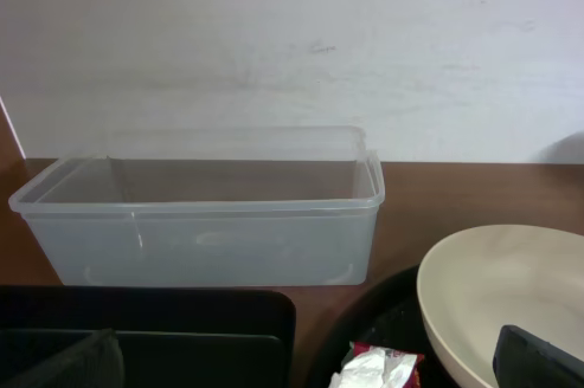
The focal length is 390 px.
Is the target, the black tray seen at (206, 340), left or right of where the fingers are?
I'd say left.
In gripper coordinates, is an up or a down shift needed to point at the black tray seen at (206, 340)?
Shift down.
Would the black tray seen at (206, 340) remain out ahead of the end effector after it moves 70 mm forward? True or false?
true
